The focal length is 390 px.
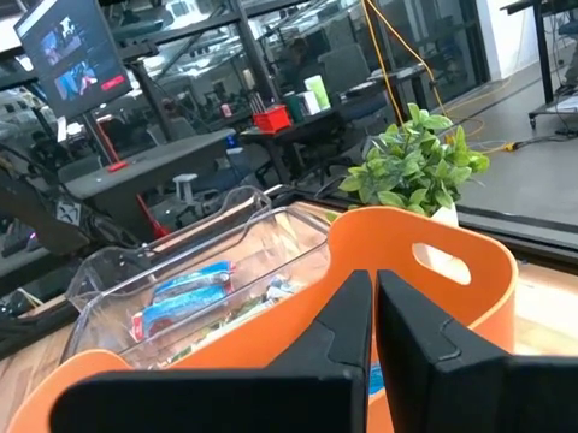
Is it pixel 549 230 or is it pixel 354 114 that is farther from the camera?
pixel 354 114

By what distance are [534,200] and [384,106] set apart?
1134 mm

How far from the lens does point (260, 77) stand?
3494 millimetres

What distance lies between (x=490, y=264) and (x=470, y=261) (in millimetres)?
19

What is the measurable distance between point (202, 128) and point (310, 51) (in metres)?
1.250

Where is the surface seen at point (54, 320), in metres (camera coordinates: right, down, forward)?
(-0.359, 0.161, 0.641)

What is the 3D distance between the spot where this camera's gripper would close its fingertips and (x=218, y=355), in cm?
27.3

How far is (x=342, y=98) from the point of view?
8.174 feet

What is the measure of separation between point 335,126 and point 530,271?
2.316 metres

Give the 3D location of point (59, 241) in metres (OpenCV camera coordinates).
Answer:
(-0.357, 0.039, 0.652)

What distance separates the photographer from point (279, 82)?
3682mm

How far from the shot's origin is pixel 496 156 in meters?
2.829

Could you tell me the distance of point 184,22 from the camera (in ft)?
10.945

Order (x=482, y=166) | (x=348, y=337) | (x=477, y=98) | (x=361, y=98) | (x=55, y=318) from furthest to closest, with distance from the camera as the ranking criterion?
(x=477, y=98), (x=361, y=98), (x=55, y=318), (x=482, y=166), (x=348, y=337)

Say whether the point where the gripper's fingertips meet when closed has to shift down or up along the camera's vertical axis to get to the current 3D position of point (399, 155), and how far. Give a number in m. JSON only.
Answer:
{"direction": "up", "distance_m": 0.080}

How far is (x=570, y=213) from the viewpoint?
6.196 ft

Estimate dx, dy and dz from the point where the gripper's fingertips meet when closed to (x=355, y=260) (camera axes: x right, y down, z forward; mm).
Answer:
(38, 21, 241)

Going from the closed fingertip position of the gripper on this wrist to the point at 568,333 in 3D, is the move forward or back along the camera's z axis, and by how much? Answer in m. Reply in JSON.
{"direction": "forward", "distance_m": 0.178}

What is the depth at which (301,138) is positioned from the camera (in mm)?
2548

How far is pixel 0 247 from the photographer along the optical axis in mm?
1282

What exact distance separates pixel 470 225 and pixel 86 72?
110.9cm

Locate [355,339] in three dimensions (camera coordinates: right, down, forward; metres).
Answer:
(0.011, 0.021, 0.065)

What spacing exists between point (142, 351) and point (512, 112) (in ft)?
13.006

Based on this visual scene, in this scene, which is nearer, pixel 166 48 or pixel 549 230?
pixel 549 230

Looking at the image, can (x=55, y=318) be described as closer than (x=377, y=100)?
Yes

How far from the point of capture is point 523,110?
344.9 centimetres

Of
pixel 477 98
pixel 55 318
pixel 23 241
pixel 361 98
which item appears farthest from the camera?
pixel 477 98
